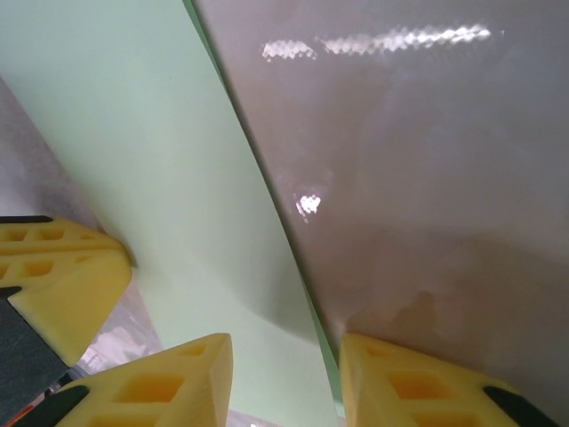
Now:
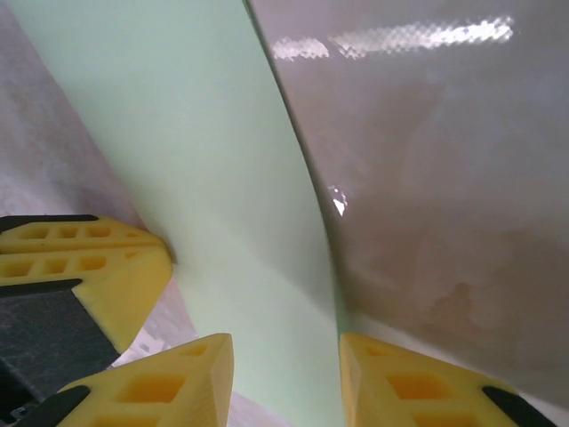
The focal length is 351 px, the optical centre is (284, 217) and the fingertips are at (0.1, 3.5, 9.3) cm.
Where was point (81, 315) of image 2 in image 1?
[20, 326]
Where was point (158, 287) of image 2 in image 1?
[115, 293]
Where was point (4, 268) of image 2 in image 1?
out of view
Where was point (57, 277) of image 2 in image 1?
out of view
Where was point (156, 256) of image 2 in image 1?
[111, 260]
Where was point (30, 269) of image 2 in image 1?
out of view
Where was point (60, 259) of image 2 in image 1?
[1, 264]
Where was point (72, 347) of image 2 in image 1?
[12, 361]
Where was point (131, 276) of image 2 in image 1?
[81, 281]
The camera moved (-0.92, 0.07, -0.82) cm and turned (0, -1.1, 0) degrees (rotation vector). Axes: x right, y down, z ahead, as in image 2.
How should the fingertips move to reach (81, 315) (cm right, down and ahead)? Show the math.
Match in image 1: (20, 326)
Lens distortion: small
Corrected for the turn = (20, 326) rotated by (0, 1.1, 0) degrees = (30, 324)
Parallax in x = 30 - 81 = -51 px
Pixels from centre = 30 - 284 = -254 px
Depth = (focal length * move right - pixels from centre * move ahead) / parallax = (351 * (-0.92) - (-254) * (-0.82)) / (-51) = (-322.92 - 208.28) / (-51) = -531.2 / (-51) = 10.4 cm
Right of the camera = (x - centre x) * depth / focal length = (81 - 284) * 10.4 / 351 = -6.0 cm
Down from the camera = (y - centre y) * depth / focal length = (315 - 217) * 10.4 / 351 = 2.9 cm
Offset = (right, down, depth) - fingertips = (-6.0, 2.9, 10.4) - (0.1, 3.5, 9.3) = (-6.1, -0.6, 1.1) cm
Between the fingers? no
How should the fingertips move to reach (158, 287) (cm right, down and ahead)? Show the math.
Match in image 1: (115, 293)
Lens distortion: small
Corrected for the turn = (115, 293) rotated by (0, 1.1, 0) degrees = (123, 292)
Parallax in x = 123 - 158 = -35 px
Pixels from centre = 123 - 284 = -161 px
Depth = (focal length * move right - pixels from centre * move ahead) / parallax = (351 * (-0.92) - (-161) * (-0.82)) / (-35) = (-322.92 - 132.02) / (-35) = -454.94 / (-35) = 13.0 cm
Right of the camera = (x - centre x) * depth / focal length = (158 - 284) * 13.0 / 351 = -4.7 cm
Down from the camera = (y - centre y) * depth / focal length = (287 - 217) * 13.0 / 351 = 2.6 cm
Offset = (right, down, depth) - fingertips = (-4.7, 2.6, 13.0) - (0.1, 3.5, 9.3) = (-4.8, -0.9, 3.7) cm
Between the fingers? no
